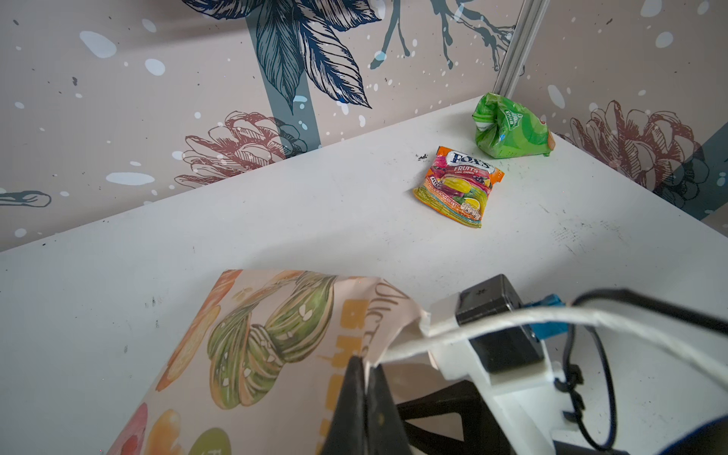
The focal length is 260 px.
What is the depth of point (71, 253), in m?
0.430
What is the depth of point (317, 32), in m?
0.470
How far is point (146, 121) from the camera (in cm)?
43.1
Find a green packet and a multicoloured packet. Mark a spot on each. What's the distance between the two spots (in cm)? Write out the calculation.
Green packet: at (512, 135), depth ≈ 50.6 cm
Multicoloured packet: at (456, 188), depth ≈ 45.7 cm
Gap across the image ≈ 16.5 cm
Depth gap = 50.6 − 45.7 = 4.9 cm
Straight-line distance = √(gap across the image² + depth gap²) = √(16.5² + 4.9²) = 17.2 cm
